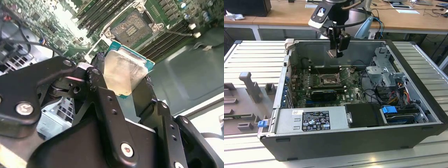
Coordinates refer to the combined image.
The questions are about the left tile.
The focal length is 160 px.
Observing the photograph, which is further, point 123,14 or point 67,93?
point 123,14

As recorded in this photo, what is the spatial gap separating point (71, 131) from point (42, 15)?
0.896 ft

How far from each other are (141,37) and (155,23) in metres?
0.034

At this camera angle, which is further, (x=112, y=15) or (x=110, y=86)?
(x=112, y=15)

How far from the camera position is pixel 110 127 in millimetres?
68

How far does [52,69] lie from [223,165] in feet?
0.362

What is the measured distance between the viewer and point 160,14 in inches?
10.61

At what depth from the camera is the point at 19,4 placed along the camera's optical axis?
10.38 inches

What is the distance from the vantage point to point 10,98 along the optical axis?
0.061 meters

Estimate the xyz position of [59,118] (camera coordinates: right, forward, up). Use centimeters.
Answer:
(-10.7, 31.5, -7.0)

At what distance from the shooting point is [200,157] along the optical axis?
3.60 inches

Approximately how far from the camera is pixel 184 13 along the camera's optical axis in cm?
26.8

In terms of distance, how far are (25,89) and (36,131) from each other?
0.019 metres

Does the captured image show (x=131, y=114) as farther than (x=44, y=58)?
No

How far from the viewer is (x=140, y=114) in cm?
13.1

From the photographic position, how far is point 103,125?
0.070 m

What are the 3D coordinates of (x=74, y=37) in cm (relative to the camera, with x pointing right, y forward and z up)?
(-7.1, 29.6, 9.0)
